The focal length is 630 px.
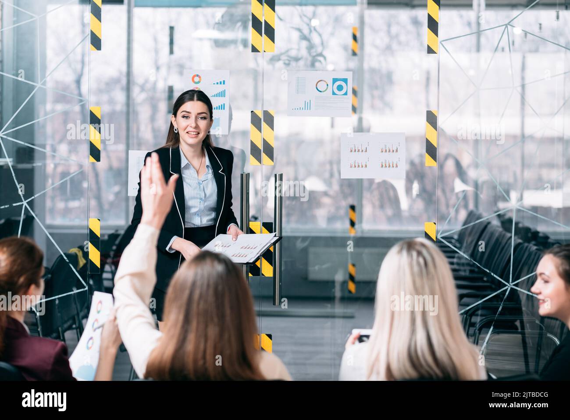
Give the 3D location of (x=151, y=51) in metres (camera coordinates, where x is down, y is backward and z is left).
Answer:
(-1.00, -4.02, 0.84)

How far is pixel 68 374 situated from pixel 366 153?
219cm

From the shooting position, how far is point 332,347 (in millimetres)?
4094

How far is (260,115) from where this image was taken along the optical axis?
4039mm

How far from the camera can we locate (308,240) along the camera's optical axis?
4145mm

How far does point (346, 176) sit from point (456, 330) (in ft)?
5.81

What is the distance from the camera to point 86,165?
4035 mm

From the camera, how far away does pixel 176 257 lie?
12.6 feet

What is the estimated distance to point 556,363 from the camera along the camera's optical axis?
9.46 ft

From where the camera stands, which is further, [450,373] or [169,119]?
[169,119]

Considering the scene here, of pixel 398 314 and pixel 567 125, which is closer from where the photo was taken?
pixel 398 314

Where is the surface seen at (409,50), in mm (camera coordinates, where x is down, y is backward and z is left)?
(-1010, -4027, -790)

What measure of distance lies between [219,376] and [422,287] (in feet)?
2.92

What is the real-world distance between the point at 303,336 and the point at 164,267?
0.99 m

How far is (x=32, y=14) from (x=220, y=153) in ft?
4.83

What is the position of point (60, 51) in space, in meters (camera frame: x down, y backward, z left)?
(-1.00, -3.99, 1.42)

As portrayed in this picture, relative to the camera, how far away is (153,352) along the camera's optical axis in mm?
2355

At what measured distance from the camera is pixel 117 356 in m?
4.00

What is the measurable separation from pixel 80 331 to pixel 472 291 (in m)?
2.54

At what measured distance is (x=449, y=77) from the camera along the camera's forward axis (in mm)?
4043
